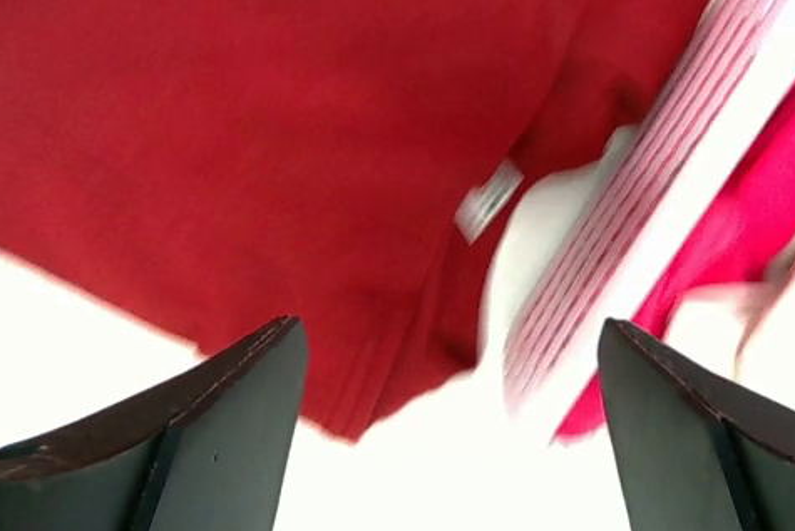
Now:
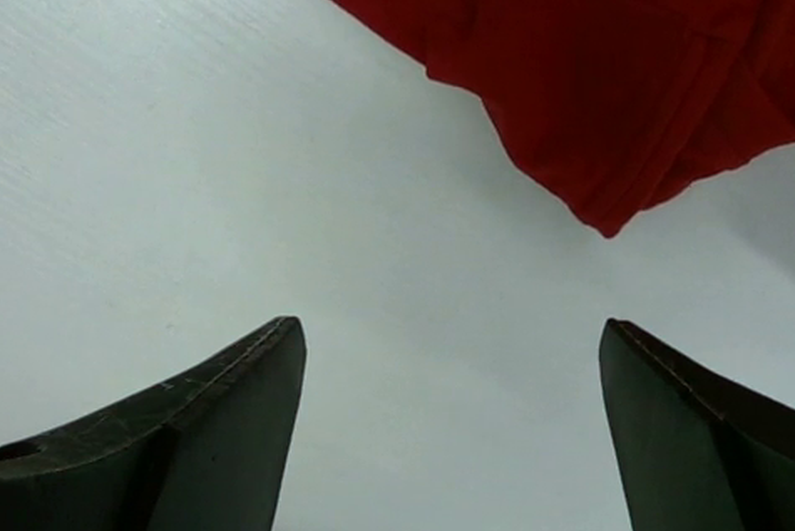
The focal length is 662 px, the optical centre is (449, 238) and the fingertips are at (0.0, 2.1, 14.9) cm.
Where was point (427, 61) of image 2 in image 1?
[195, 339]
